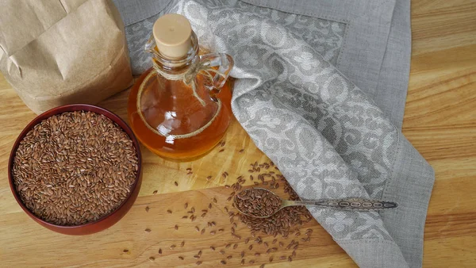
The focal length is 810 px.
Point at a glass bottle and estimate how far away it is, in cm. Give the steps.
Pixel: (180, 93)
Opposite edges: (180, 16), (182, 160)
Size in pixels = sqrt((182 - 180)^2 + (160 - 16)^2) = 144 px
True size: about 12.1 cm
Depth = focal length * true size / size in pixels = 810 * 12.1 / 144 = 68.1 cm
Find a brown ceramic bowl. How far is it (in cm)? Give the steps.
Pixel: (103, 220)
Opposite edges: (59, 107), (98, 231)
Size in pixels = sqrt((98 - 59)^2 + (231 - 107)^2) = 130 px
True size: about 10.5 cm
Depth = focal length * true size / size in pixels = 810 * 10.5 / 130 = 65.4 cm
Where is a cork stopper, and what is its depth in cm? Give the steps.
Pixel: (173, 36)
Opposite edges: (168, 14), (177, 58)
Size in pixels = sqrt((177 - 168)^2 + (58 - 14)^2) = 45 px
True size: about 3.3 cm
Depth = focal length * true size / size in pixels = 810 * 3.3 / 45 = 59.4 cm
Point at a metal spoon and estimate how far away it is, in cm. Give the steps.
Pixel: (326, 203)
Opposite edges: (234, 201), (397, 204)
Size in pixels = sqrt((397 - 234)^2 + (204 - 201)^2) = 163 px
True size: about 13.8 cm
Depth = focal length * true size / size in pixels = 810 * 13.8 / 163 = 68.6 cm
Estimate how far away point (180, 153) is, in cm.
69.5
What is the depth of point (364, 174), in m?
0.717
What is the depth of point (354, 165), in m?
0.718
